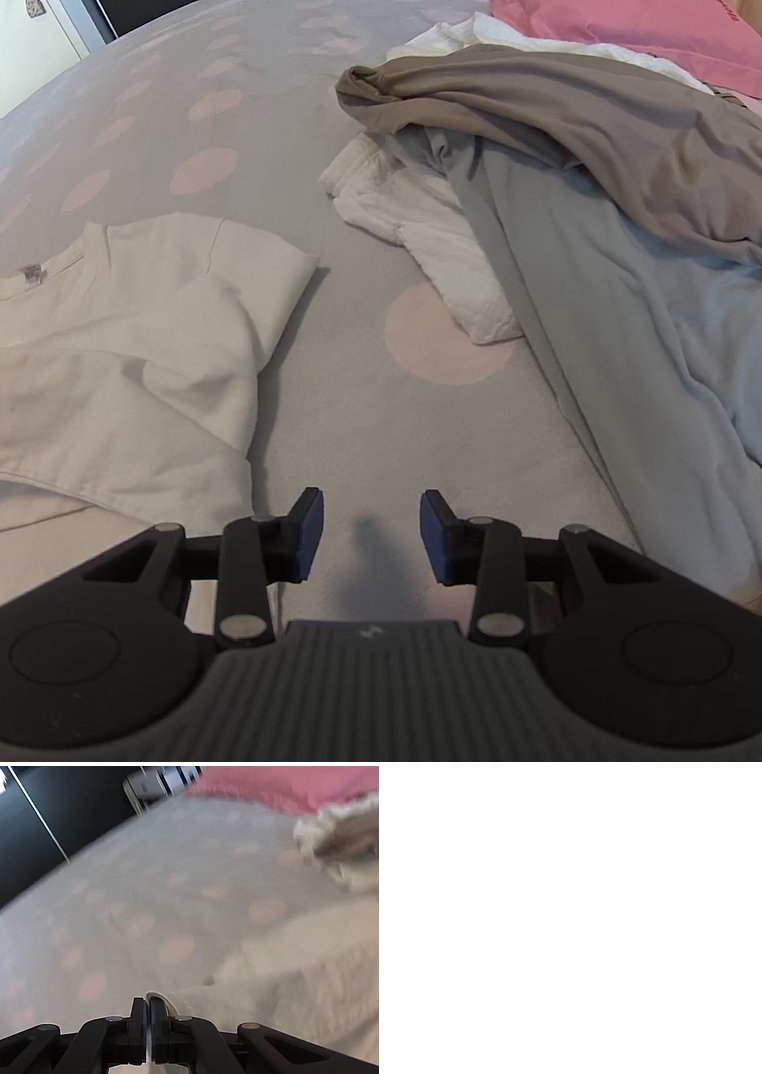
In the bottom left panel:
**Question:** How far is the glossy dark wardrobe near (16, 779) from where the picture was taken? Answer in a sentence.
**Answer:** The distance from the camera to the glossy dark wardrobe near (16, 779) is 165.8 cm.

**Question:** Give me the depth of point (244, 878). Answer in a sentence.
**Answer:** The range from the camera to point (244, 878) is 65.0 cm.

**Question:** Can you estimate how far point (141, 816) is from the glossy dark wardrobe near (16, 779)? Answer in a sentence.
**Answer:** Measured in 3D, the distance from the glossy dark wardrobe near (16, 779) to point (141, 816) is 103.8 cm.

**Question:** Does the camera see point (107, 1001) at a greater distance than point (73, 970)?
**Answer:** Nope

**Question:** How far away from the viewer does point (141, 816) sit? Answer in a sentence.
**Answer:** Measured from the camera, point (141, 816) is 139.1 cm away.

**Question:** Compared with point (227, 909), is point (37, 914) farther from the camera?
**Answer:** Yep

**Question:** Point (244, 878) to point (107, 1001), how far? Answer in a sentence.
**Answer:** The 3D distance between point (244, 878) and point (107, 1001) comes to 37.2 cm.

